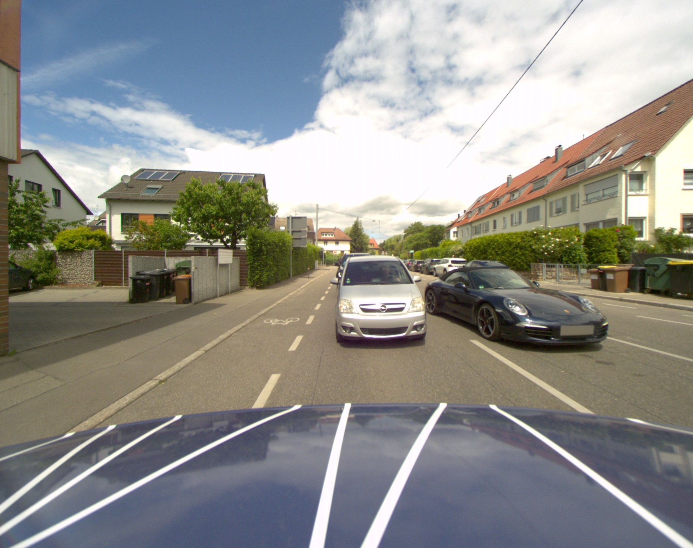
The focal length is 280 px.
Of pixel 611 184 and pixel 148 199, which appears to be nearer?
pixel 611 184

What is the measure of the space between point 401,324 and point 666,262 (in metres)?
12.5

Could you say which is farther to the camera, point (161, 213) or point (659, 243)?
point (161, 213)

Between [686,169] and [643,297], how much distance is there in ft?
43.7

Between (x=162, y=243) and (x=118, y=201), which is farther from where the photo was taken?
(x=118, y=201)

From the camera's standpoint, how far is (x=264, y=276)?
14.0 metres

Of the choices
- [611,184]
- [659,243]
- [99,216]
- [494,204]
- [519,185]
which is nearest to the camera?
[659,243]

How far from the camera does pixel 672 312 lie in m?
8.77

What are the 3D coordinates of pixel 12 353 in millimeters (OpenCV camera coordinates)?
(-5770, 1365, 4966)

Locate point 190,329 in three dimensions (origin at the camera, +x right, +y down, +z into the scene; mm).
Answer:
(-3793, 1324, 6928)

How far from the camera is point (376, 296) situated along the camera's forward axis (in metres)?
5.15

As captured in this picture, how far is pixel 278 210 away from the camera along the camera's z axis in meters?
16.4

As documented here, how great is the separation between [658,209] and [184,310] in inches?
1041

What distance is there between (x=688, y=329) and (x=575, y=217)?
71.5ft

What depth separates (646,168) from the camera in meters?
17.6

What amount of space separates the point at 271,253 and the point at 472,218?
41.6m

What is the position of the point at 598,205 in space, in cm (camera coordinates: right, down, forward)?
(1792, -489, 1980)

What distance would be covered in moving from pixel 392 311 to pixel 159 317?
6903 mm

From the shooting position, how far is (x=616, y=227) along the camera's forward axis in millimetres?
17640

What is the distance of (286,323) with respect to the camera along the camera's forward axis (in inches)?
300

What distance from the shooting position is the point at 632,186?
59.1 ft

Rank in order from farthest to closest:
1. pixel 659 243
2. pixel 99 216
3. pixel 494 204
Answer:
pixel 99 216 > pixel 494 204 > pixel 659 243

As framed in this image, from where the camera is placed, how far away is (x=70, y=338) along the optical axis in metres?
5.95
